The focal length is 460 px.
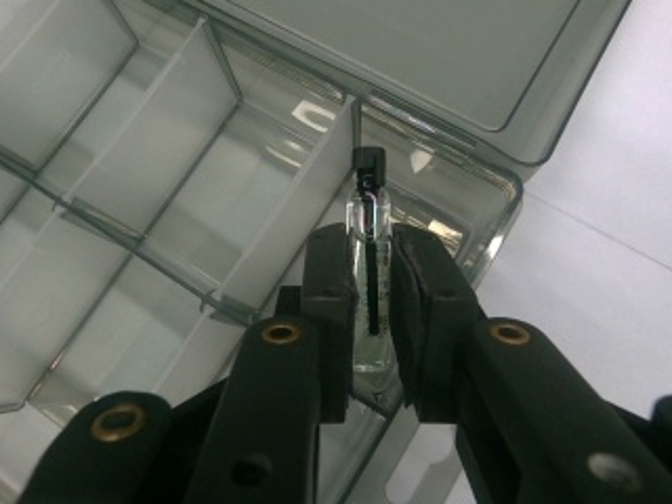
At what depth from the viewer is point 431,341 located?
7.7 cm

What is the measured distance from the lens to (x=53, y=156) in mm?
163

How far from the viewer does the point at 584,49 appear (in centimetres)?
16.3

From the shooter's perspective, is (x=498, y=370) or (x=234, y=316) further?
(x=234, y=316)

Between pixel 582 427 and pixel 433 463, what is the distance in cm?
9.4

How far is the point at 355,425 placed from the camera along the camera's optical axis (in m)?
0.137

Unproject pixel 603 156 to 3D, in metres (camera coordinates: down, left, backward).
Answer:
(-0.032, -0.091, -0.155)

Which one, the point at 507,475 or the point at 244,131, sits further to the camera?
the point at 244,131

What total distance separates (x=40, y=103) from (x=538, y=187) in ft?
0.553

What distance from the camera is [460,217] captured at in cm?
15.1

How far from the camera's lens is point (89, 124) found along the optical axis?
0.544ft

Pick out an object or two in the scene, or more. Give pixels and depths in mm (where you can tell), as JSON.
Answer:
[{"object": "smoky transparent divided box", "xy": [236, 301]}, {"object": "small clear vial", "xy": [368, 206]}, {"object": "flat-lying lid", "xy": [433, 64], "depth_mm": 162}]

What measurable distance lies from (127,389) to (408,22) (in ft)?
0.528

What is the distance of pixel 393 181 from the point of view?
15.4 centimetres

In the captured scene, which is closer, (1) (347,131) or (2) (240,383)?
(2) (240,383)

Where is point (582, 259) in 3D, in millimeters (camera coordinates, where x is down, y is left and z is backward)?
(2, -80, -148)

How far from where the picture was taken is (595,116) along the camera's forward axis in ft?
0.519

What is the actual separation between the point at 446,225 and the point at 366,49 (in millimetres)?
70
